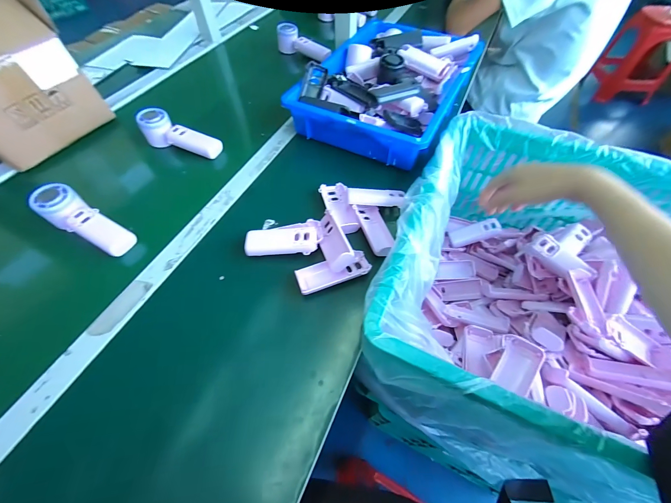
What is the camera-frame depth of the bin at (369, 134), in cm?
61.5
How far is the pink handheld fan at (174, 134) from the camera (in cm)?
56.5
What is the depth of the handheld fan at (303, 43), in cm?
79.4
